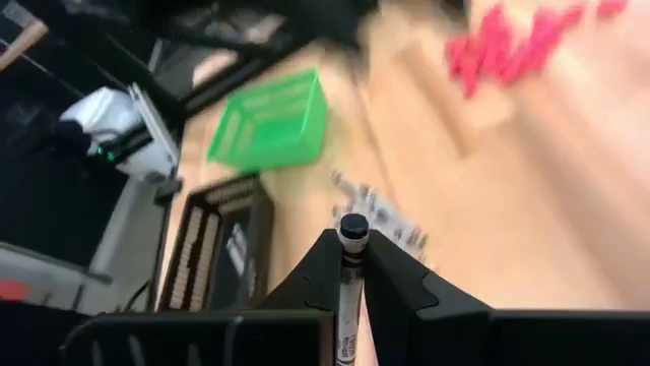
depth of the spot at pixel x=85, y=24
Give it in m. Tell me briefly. The depth is 0.472 metres.
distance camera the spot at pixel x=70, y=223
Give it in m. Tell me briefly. Approximately 1.987 metres.
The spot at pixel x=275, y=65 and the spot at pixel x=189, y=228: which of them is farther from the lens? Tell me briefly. The spot at pixel x=275, y=65, I'd say.
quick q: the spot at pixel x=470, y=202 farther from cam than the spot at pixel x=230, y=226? nope
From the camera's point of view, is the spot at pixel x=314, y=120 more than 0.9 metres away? nope
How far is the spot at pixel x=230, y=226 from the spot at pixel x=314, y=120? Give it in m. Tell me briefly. About 0.171 metres.
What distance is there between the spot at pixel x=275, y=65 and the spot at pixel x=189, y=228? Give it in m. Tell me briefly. roughly 0.324 metres
